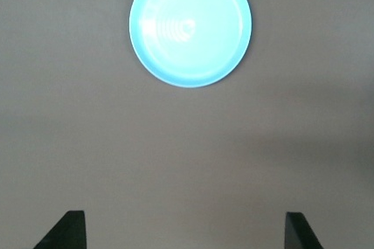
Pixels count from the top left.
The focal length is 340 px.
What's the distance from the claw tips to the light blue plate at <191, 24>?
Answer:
Around 0.403 meters.
